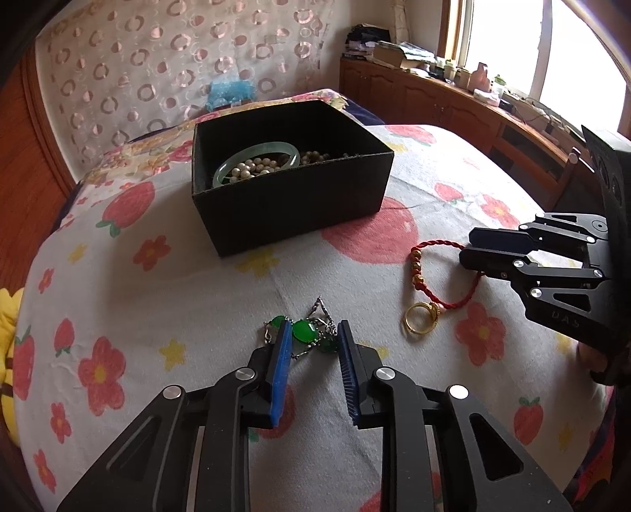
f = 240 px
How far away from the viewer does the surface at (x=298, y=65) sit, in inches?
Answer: about 57.2 in
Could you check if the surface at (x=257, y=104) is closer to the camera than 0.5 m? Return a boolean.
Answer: false
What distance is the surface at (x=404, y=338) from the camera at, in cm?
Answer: about 12.9 cm
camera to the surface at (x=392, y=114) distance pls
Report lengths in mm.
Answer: about 1398 mm
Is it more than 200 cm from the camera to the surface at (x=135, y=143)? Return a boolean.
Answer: false
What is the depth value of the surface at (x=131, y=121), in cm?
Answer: about 119.3 cm
